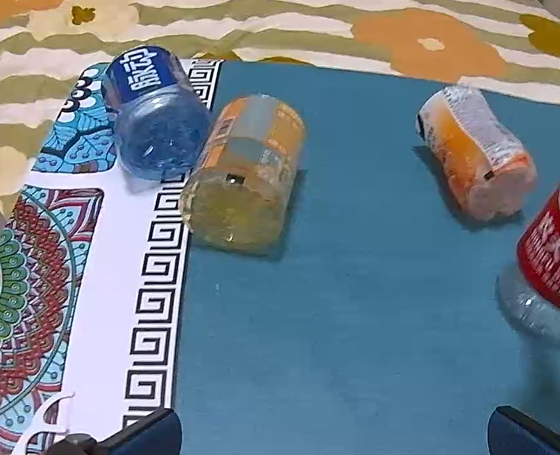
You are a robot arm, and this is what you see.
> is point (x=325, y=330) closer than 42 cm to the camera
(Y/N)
Y
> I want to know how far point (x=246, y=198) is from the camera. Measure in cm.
24.8
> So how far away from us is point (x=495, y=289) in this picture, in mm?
276
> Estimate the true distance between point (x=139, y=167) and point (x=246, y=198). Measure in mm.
92
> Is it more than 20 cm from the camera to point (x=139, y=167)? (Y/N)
Y
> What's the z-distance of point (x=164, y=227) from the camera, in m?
0.292
